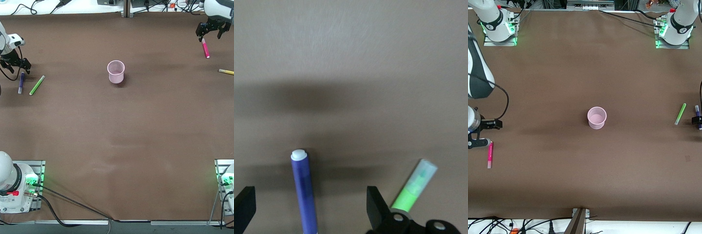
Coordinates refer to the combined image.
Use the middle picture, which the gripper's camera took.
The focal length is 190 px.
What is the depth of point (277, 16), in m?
0.15
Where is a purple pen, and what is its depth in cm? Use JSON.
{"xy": [304, 190], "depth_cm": 18.6}
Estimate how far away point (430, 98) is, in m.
0.17
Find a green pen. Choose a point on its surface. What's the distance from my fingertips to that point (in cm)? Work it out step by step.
Where the fingertips would meet: pixel (311, 190), depth ~ 16.4 cm
Green pen: pixel (414, 188), depth ~ 18.9 cm
Forward = object depth - fingertip depth = 18.9 - 16.4 = 2.5 cm
Right of the fingertips ~ 10.2 cm
Down from the fingertips ~ 0.8 cm
Total distance = sqrt(forward**2 + right**2 + down**2) = sqrt(2.5**2 + 10.2**2 + 0.8**2) = 10.5 cm
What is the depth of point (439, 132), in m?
0.18
